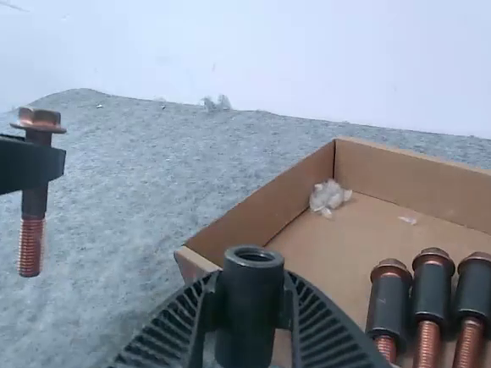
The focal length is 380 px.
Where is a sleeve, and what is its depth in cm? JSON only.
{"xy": [250, 313], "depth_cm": 12.0}
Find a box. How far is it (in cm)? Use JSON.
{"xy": [332, 246], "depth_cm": 26.5}
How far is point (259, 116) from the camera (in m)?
0.486
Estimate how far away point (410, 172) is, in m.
0.265
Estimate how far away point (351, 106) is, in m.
0.421
